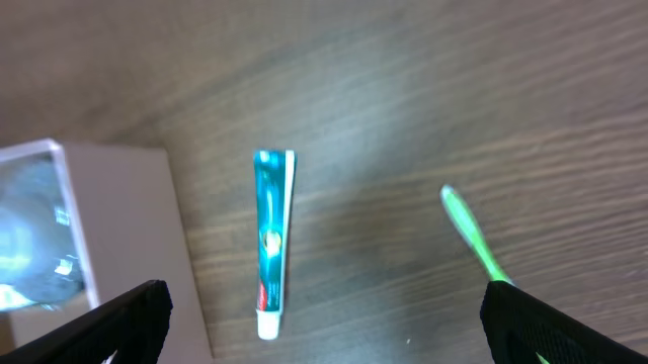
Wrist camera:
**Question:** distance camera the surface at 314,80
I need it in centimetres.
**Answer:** From the lens, the surface at 314,80 is about 26.5 cm away.

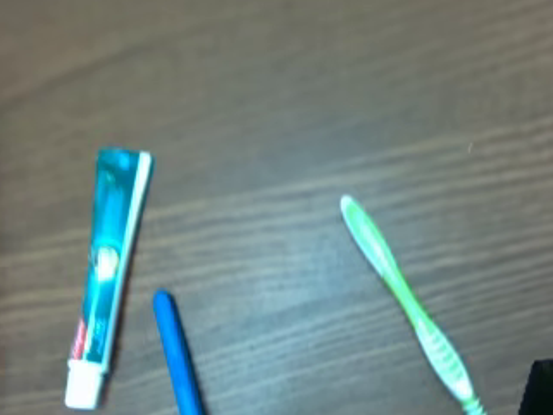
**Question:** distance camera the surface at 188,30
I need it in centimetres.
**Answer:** From the lens, the surface at 188,30 is about 36.6 cm away.

